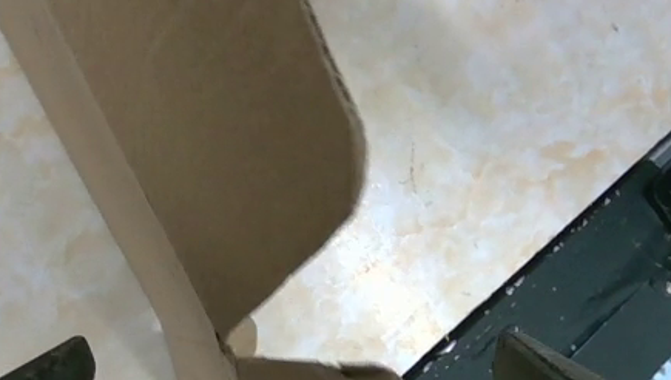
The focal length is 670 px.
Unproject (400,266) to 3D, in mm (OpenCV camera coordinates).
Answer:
(40, 48, 417)

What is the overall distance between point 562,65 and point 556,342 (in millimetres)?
190

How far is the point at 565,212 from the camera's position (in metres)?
0.463

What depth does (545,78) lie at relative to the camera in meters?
0.476

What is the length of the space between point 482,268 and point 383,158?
0.315ft

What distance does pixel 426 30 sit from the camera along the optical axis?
0.451m

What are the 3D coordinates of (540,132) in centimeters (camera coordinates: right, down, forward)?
(13.8, -3.8, 46.7)

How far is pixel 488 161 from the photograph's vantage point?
45.0 cm

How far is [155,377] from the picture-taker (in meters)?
0.357

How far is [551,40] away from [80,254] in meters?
0.342

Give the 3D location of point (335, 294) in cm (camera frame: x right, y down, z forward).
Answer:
(0.0, 6.3, 40.0)

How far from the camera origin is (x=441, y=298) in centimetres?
42.2

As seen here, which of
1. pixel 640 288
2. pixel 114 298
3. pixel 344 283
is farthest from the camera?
pixel 640 288

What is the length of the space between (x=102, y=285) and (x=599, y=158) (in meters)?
0.342

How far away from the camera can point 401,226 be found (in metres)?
0.421

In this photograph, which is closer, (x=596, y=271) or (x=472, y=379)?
(x=472, y=379)

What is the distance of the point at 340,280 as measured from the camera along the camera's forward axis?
15.84 inches

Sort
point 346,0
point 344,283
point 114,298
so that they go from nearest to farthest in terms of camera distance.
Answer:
point 114,298
point 344,283
point 346,0

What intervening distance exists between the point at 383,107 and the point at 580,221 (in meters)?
0.162

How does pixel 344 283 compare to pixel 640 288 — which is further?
pixel 640 288

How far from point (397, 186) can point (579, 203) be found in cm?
13.6

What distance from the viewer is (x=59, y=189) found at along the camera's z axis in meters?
0.358
